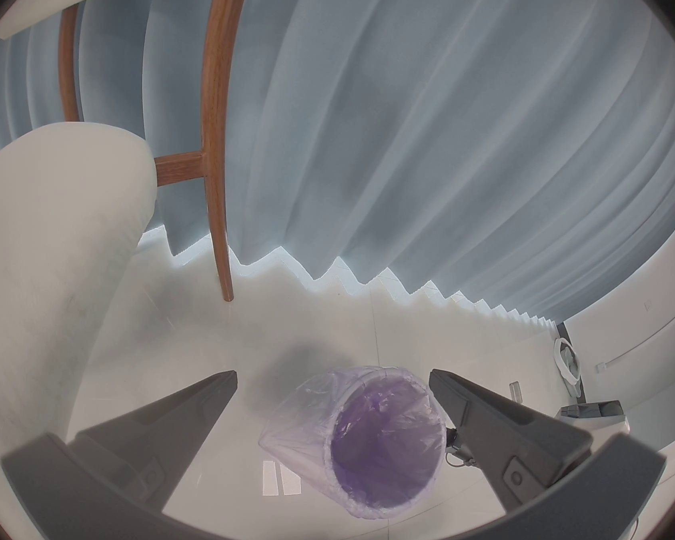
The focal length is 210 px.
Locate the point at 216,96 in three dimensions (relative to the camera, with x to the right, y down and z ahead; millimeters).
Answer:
(-114, -167, 143)

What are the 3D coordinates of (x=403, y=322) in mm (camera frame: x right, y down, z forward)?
(232, 185, 702)

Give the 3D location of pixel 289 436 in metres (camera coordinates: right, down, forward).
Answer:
(-0.067, 0.238, 0.240)

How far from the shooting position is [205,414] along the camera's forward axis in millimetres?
58

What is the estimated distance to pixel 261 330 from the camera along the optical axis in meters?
0.497

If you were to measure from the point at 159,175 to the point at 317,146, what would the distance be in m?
0.316

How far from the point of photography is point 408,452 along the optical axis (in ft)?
0.940

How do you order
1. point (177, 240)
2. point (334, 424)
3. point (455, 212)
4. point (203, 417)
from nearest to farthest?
point (203, 417), point (334, 424), point (177, 240), point (455, 212)

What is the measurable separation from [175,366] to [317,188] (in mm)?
519

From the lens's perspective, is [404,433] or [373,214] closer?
[404,433]

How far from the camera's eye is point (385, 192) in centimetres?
47.2

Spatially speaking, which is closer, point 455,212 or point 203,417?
point 203,417

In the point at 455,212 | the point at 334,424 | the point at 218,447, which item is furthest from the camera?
the point at 455,212

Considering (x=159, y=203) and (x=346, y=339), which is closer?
(x=159, y=203)

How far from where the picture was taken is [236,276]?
0.547 m

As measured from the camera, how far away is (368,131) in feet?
1.035

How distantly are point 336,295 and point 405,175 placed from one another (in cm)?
39.9

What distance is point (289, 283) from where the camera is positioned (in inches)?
23.87

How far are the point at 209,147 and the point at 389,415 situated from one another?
492 mm

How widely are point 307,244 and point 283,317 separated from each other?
0.685 feet

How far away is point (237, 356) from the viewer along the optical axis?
17.23 inches

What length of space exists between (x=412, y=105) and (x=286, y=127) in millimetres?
206

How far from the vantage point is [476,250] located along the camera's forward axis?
651 mm
